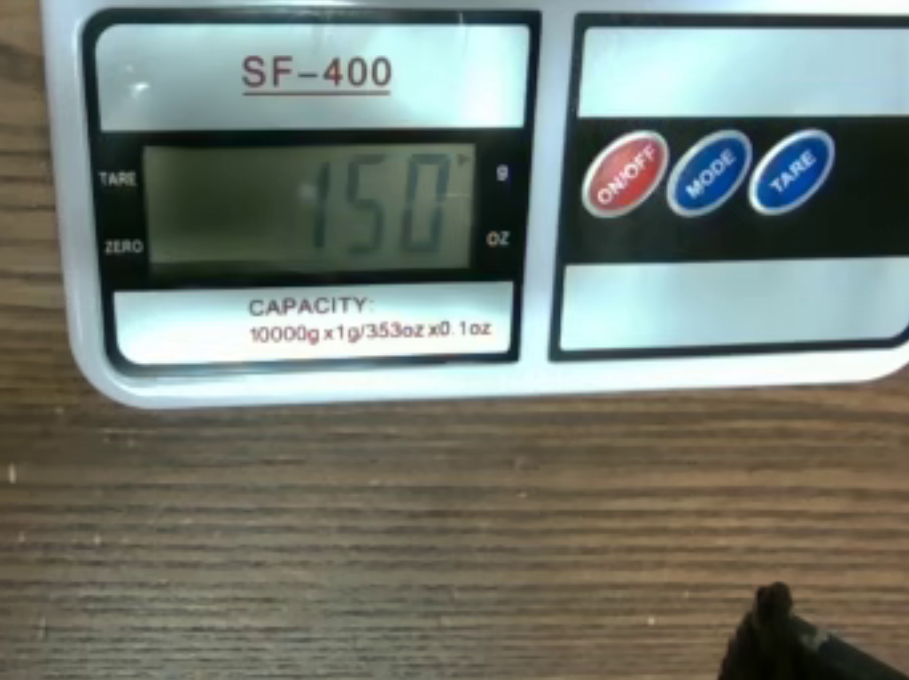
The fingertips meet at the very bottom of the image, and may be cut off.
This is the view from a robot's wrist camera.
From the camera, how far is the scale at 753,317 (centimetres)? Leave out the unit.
14.8
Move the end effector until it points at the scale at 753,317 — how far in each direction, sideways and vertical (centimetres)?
right: 7.4 and up: 1.1
